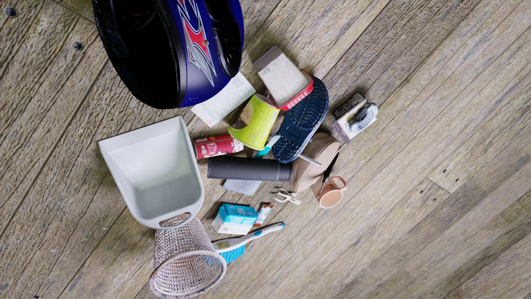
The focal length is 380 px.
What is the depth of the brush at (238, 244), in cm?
137.6
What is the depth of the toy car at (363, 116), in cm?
112.2
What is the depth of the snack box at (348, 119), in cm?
115.9
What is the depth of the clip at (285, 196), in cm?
129.7
